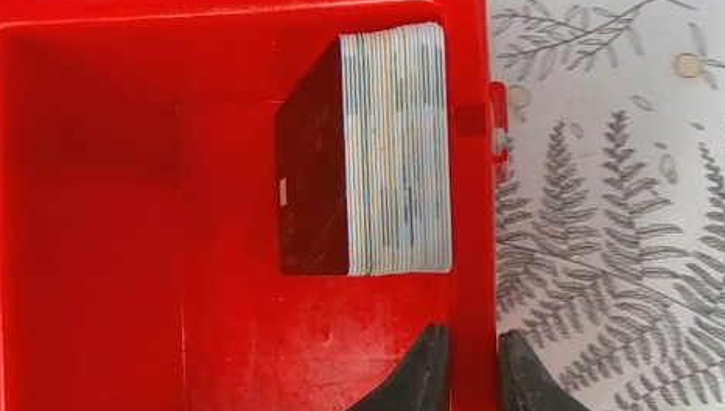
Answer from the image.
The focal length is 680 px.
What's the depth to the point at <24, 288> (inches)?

6.7 in.

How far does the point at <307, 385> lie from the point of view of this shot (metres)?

0.223 m.

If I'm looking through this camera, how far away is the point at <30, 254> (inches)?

6.8 in.

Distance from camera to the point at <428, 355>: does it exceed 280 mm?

Nope.

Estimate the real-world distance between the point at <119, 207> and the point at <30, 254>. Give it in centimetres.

3.7 cm.

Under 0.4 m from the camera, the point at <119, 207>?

Yep.

